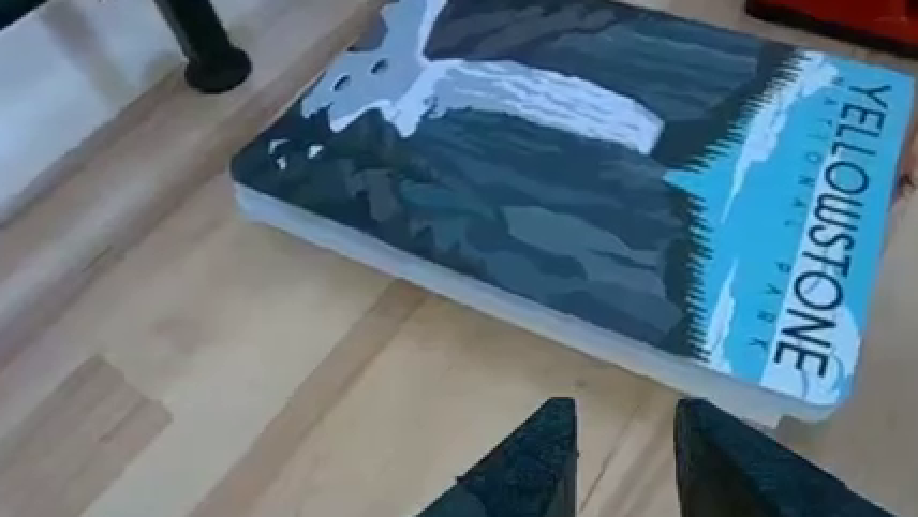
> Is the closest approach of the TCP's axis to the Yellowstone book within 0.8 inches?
yep
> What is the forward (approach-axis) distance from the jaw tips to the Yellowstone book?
6 inches
